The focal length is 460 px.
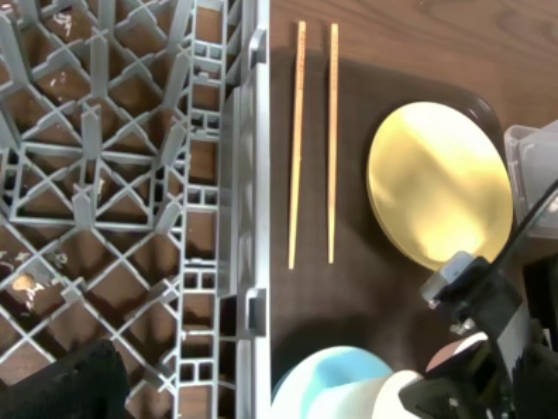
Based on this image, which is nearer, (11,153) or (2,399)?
(2,399)

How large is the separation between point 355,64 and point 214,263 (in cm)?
26.2

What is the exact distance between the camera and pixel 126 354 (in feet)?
1.099

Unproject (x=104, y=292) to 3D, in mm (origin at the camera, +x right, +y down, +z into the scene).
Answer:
(-124, 60, 341)

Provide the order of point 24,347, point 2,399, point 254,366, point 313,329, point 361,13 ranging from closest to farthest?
point 2,399 < point 254,366 < point 24,347 < point 313,329 < point 361,13

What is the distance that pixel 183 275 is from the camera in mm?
358

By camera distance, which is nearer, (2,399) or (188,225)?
(2,399)

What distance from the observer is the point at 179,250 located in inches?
14.21

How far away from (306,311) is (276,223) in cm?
8.0

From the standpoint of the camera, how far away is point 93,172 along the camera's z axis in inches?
13.93

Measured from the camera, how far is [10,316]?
31.2cm

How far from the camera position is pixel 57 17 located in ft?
1.234

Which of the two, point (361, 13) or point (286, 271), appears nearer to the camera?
point (286, 271)

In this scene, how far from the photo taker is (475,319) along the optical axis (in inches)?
10.01

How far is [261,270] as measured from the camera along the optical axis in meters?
0.290

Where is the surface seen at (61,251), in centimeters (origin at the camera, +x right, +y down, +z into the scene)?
(-15.3, 3.0, 33.8)

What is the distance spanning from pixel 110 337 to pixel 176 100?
0.608ft

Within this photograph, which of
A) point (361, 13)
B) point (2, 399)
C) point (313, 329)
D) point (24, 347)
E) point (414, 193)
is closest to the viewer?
point (2, 399)

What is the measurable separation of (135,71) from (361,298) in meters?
0.274

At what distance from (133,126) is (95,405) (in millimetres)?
301

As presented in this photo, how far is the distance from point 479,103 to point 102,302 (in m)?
0.455

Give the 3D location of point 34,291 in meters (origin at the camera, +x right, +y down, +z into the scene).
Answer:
(-0.167, 0.056, 0.329)

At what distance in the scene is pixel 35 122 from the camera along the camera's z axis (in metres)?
0.352
